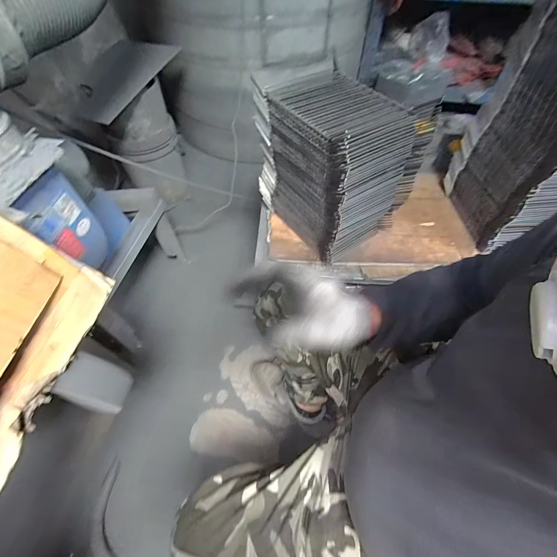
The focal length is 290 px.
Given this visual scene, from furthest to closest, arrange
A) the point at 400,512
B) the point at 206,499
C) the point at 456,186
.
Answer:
the point at 456,186
the point at 206,499
the point at 400,512

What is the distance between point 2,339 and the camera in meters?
0.292

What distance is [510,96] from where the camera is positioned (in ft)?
2.183

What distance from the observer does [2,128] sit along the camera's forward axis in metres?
0.460

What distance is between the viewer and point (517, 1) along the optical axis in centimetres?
176.5

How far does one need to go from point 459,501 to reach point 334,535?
278 mm

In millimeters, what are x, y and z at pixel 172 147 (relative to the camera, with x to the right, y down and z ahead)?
(-488, -602, 1314)

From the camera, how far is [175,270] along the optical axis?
1.225m

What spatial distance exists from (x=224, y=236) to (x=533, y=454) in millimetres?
1292

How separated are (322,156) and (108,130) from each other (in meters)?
1.041

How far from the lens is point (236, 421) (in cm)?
94.5

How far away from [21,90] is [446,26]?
222.0 centimetres

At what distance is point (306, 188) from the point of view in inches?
24.44

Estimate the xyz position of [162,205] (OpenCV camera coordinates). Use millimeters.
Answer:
(-431, -271, 1065)

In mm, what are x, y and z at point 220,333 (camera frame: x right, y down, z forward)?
(-246, 233, 1218)

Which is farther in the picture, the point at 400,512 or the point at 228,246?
the point at 228,246

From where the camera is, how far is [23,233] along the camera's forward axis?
1.133ft

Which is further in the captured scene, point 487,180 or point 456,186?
point 456,186

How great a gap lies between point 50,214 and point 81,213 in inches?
2.96

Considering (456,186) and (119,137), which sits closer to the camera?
(456,186)

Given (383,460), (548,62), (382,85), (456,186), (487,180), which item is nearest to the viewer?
(383,460)

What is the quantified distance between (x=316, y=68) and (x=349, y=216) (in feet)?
3.569

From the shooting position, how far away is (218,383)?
42.86 inches
